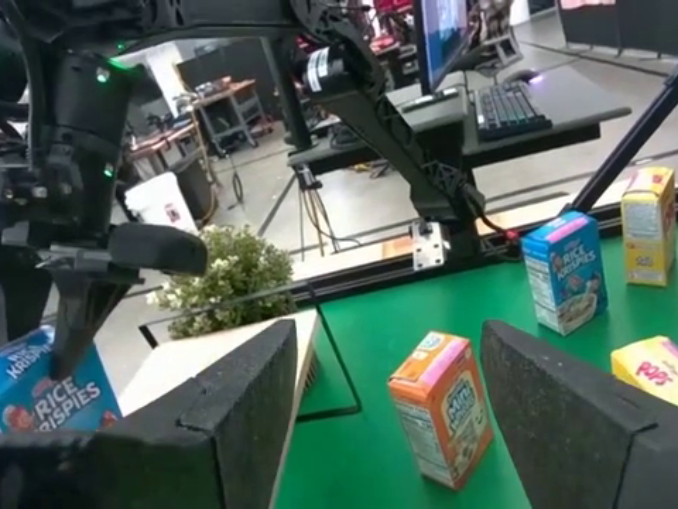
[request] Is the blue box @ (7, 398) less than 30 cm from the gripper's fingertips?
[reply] Yes
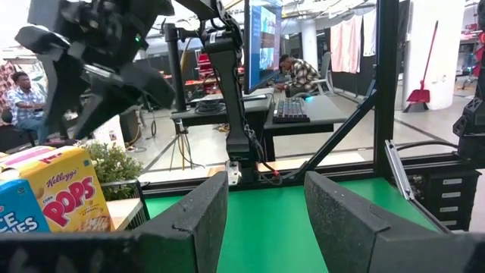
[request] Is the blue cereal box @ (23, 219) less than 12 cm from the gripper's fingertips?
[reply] No
